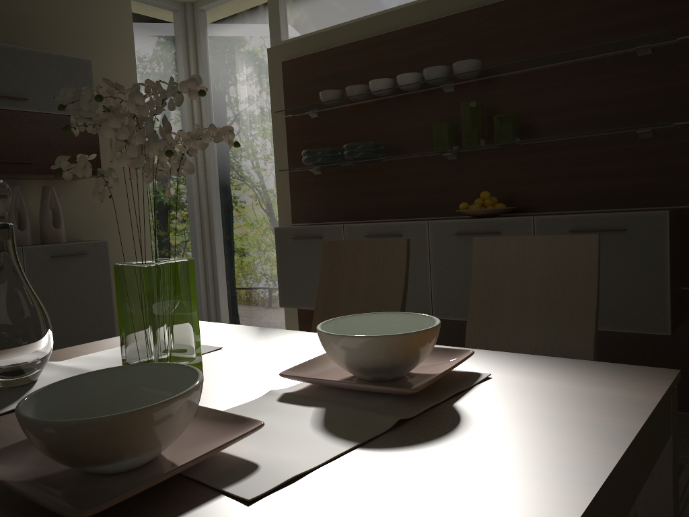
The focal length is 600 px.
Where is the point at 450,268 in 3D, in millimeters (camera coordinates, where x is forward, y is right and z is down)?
(3367, 598, 55)

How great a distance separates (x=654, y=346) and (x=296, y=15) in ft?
11.0

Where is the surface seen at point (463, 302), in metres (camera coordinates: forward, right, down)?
(3.33, 0.67, 0.25)

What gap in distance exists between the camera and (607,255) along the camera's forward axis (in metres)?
2.85

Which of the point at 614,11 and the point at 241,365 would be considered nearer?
the point at 241,365

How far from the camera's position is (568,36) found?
3187 mm

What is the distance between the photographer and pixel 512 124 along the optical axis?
3221mm

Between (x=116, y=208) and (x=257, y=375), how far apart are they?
3.74 metres

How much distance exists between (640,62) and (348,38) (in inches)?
74.9

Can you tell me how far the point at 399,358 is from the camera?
103 cm

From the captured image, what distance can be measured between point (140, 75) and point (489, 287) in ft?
13.4

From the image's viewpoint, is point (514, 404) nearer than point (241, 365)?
Yes

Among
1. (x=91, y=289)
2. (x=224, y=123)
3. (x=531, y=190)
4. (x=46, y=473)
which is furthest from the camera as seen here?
(x=224, y=123)

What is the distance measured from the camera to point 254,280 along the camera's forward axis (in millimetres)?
5076

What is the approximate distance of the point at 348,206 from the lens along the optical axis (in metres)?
4.19

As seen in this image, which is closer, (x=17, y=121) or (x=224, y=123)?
(x=17, y=121)

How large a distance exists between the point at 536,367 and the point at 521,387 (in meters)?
0.14

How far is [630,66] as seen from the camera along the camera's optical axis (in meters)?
3.02

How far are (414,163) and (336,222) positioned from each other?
75 cm

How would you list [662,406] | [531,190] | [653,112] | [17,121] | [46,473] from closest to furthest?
1. [46,473]
2. [662,406]
3. [653,112]
4. [531,190]
5. [17,121]

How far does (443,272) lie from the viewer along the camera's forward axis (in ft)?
11.1

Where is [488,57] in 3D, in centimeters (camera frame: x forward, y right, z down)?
(347, 84, -117)

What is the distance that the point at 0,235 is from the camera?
3.99 ft
